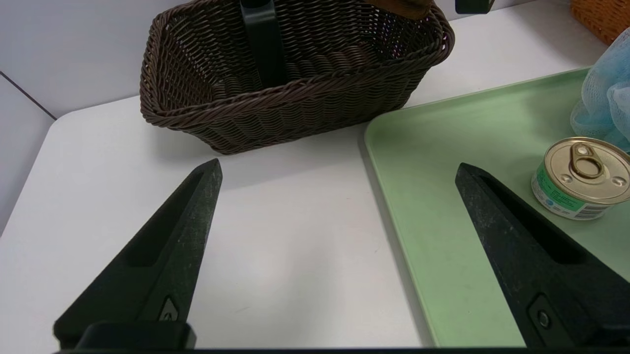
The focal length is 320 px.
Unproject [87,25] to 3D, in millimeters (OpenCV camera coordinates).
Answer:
(-281, -191, 389)

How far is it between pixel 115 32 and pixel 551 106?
52.9cm

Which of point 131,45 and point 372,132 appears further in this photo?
point 131,45

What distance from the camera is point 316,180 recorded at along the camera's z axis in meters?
0.338

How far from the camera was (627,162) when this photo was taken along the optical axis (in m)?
0.256

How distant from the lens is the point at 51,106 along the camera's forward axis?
0.463 metres

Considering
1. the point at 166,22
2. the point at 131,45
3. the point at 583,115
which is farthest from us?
the point at 131,45

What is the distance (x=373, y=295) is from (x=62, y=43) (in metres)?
0.478

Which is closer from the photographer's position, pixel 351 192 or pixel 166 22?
pixel 351 192

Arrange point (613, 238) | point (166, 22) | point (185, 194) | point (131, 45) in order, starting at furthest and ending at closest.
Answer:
point (131, 45) > point (166, 22) > point (613, 238) > point (185, 194)

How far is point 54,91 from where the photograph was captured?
0.446m

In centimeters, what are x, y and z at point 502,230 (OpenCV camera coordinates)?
(5.5, 1.5, 9.2)

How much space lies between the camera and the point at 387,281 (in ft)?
0.881

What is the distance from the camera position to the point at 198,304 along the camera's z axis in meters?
0.282

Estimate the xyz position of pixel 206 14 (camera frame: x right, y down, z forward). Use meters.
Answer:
(-0.132, -0.202, 0.384)

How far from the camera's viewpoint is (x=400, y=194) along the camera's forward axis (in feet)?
1.022

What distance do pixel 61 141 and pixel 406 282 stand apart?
0.486 m

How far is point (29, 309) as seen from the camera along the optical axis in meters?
0.302

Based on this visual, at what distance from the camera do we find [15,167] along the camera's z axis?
406 millimetres

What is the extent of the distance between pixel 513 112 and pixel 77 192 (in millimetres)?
516

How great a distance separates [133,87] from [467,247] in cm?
48.4

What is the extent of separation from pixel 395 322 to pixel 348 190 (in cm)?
13.1
